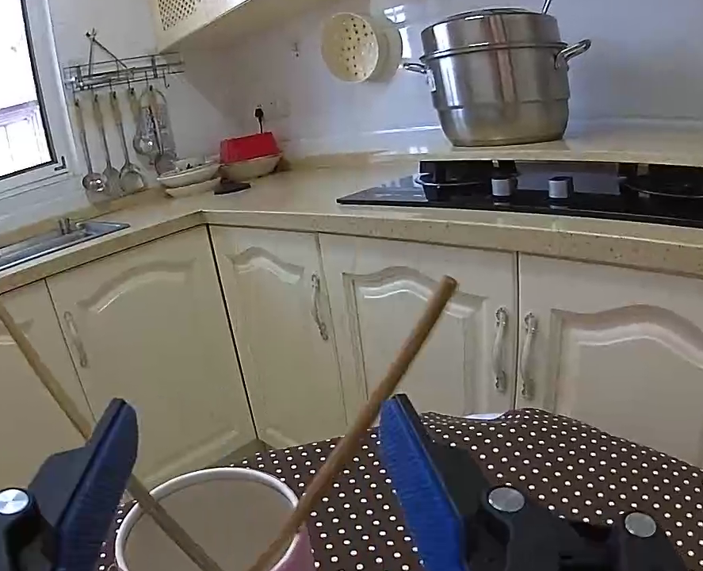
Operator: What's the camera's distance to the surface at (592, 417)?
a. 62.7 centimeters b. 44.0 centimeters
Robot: a
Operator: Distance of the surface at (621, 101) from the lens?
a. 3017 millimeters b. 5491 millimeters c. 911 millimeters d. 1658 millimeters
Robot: c
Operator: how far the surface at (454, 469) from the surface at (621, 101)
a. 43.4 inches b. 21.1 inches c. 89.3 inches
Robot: a
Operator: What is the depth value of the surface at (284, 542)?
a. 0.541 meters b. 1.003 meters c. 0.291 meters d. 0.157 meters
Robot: d
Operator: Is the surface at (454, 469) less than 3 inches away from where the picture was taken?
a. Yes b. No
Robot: b
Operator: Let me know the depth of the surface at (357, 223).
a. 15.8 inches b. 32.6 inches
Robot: b
